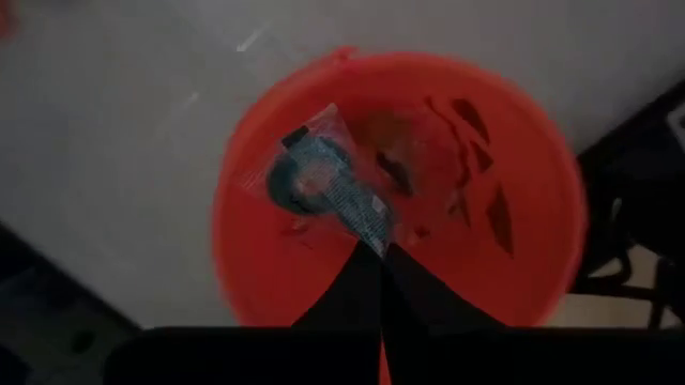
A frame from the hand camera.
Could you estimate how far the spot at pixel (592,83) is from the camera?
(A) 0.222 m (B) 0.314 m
(A) 0.222 m
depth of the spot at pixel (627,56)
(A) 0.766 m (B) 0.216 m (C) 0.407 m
(B) 0.216 m
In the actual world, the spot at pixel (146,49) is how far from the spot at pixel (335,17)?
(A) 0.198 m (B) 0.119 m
(B) 0.119 m
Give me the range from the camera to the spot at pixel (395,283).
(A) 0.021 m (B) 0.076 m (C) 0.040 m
(B) 0.076 m
